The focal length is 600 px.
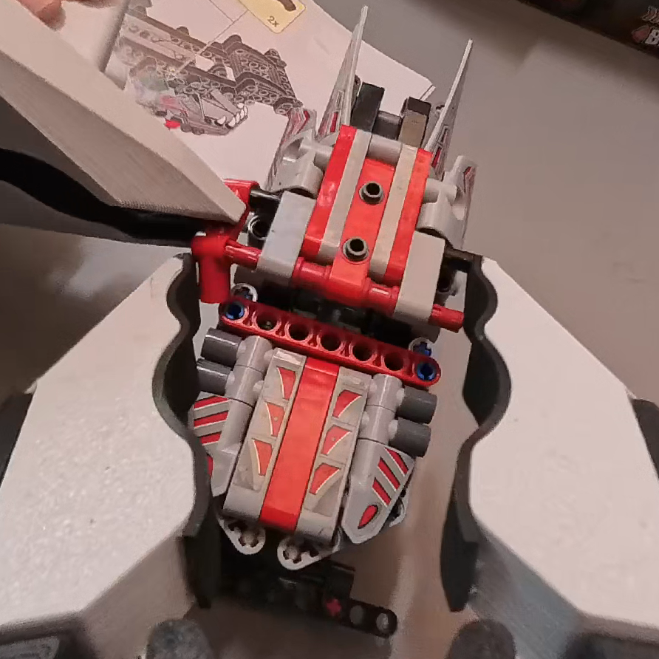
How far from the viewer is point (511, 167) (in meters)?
0.280

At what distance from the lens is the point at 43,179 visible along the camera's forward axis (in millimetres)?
130

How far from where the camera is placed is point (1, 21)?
10.7 cm

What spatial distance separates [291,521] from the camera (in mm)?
128

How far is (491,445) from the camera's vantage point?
8.2 cm

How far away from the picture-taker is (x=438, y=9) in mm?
324

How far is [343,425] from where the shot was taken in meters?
0.136
